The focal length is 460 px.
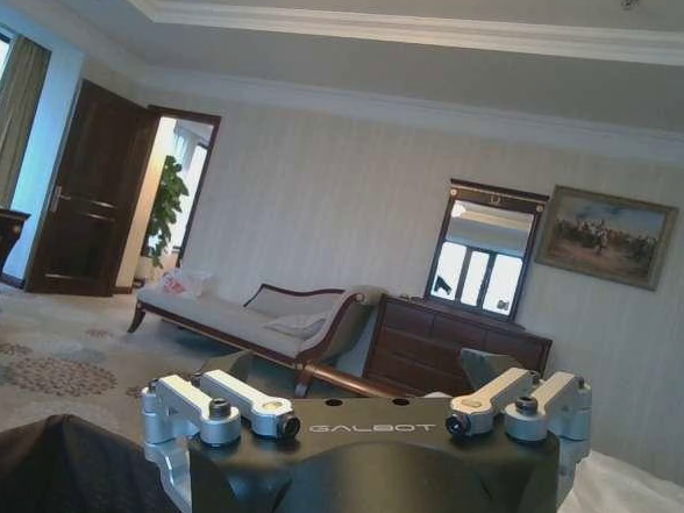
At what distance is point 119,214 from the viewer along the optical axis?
15.275ft

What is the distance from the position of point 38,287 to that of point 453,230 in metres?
3.71

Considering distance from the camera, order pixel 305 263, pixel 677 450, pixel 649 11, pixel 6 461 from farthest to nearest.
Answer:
pixel 305 263 → pixel 677 450 → pixel 649 11 → pixel 6 461

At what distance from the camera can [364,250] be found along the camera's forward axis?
156.81 inches

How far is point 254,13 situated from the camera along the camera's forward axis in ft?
10.89

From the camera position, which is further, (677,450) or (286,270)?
(286,270)

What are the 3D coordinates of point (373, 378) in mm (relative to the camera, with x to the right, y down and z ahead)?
(233, 895, 3366)

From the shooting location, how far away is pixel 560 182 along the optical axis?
356.5cm

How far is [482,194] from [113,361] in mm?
2978

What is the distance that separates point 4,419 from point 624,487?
93.78 inches

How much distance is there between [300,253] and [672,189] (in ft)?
9.60

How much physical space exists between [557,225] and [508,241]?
1.238 ft

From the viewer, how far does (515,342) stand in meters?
3.11

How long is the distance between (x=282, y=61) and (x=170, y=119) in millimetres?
1701

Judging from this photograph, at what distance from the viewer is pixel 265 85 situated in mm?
4424

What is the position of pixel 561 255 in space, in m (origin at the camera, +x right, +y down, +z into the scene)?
(1.669, -0.009, 3.509)

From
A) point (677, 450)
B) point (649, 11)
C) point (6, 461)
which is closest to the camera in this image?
point (6, 461)

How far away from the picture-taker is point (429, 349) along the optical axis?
10.745 ft

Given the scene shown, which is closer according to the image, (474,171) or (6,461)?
(6,461)

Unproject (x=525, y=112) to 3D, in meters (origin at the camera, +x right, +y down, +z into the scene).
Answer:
(1.442, -1.137, 3.615)

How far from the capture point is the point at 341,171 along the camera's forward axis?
4.11 metres

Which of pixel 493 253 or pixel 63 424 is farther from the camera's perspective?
pixel 493 253

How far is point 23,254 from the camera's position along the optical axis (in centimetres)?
400.6
